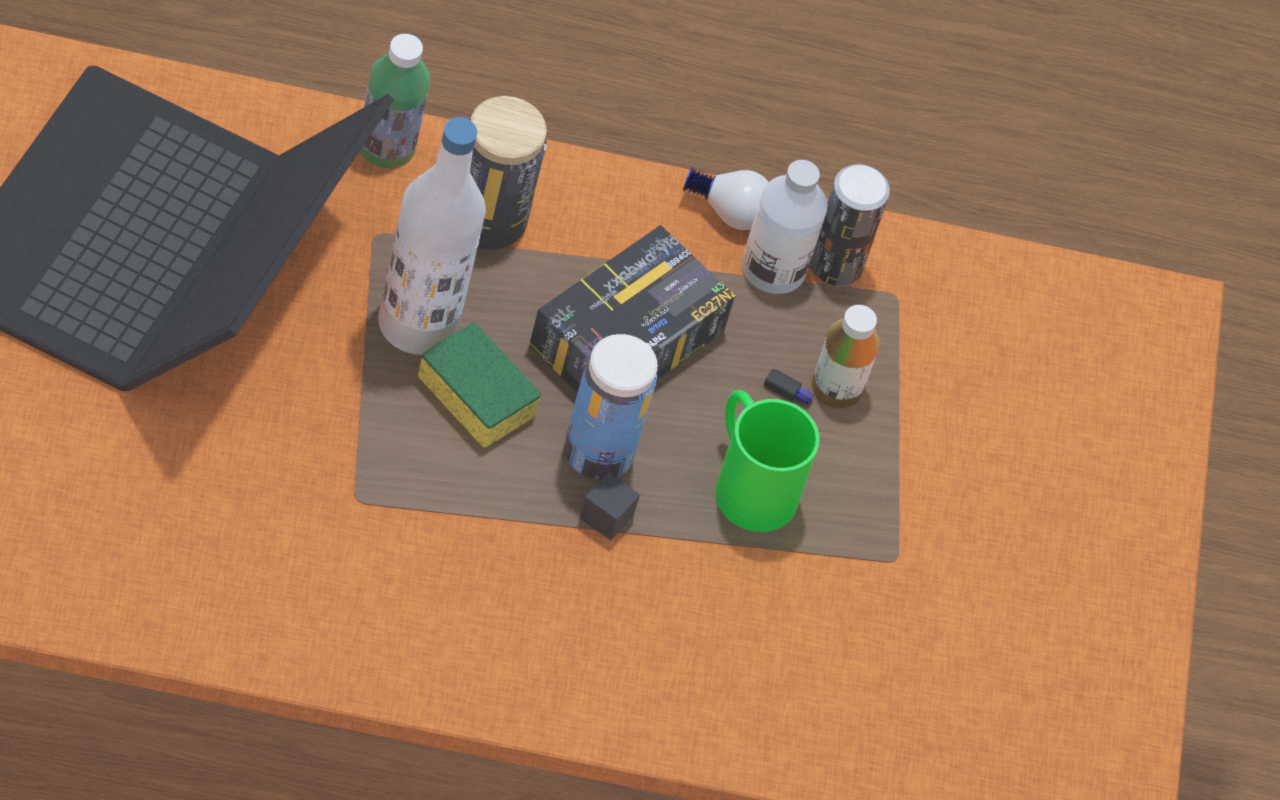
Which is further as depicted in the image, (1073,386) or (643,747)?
(1073,386)

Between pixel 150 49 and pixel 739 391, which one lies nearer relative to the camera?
pixel 739 391

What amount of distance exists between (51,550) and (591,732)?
51.2 cm

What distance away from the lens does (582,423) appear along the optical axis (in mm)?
4718

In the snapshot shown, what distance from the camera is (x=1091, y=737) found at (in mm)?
4711

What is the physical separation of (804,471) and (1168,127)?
1503 mm

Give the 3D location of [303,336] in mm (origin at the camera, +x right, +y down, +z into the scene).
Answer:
(-314, -59, 4816)

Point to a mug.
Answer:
(765, 462)

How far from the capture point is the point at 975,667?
4733 millimetres

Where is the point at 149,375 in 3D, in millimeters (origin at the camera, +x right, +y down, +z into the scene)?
(-447, -22, 4707)

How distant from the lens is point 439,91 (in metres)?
5.942

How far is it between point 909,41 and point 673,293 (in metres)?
1.333

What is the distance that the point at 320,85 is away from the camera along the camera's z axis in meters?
5.919

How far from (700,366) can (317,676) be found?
1.675 feet

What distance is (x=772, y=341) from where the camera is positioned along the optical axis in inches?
192.82

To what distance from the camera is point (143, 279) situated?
4.807 metres

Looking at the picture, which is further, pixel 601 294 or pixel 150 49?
pixel 150 49

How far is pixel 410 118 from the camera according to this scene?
4879 millimetres

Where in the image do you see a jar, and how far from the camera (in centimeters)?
(507, 166), 479.3 centimeters
